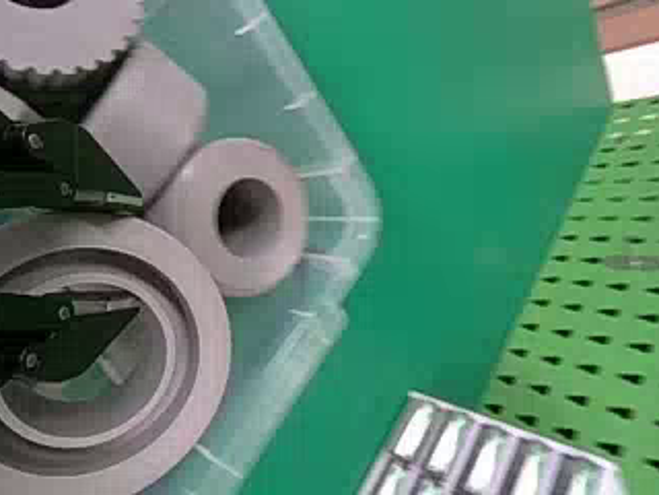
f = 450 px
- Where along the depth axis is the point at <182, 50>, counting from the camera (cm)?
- 27.3 cm
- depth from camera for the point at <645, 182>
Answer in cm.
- 79.2 cm
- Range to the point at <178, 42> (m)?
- 0.268 m
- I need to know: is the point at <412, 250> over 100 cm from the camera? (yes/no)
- no
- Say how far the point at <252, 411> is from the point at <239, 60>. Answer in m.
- 0.197 m
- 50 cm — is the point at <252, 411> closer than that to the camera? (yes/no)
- yes
